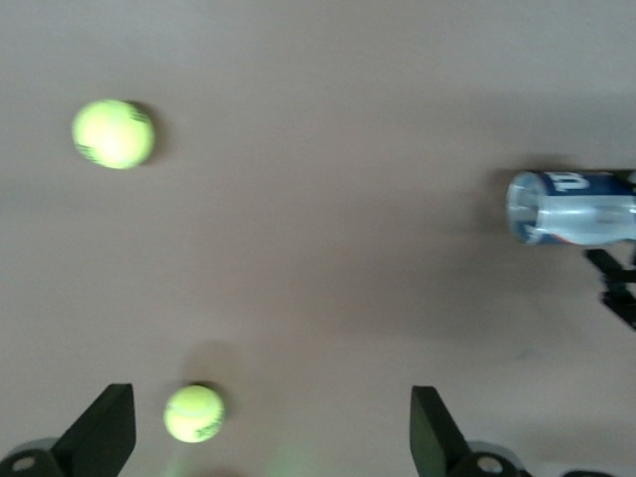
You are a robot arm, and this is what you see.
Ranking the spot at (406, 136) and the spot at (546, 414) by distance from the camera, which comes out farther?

The spot at (546, 414).

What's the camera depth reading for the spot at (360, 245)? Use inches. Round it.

21 inches.

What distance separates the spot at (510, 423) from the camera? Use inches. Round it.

25 inches.

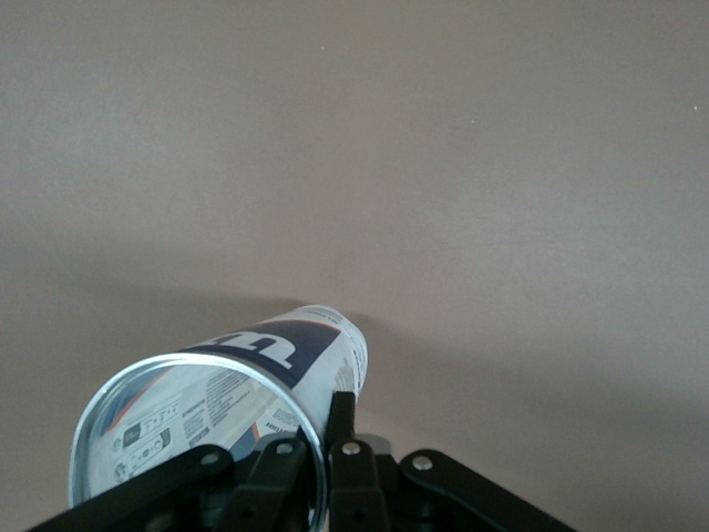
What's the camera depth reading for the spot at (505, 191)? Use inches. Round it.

14 inches.

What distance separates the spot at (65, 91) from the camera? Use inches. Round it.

13 inches.

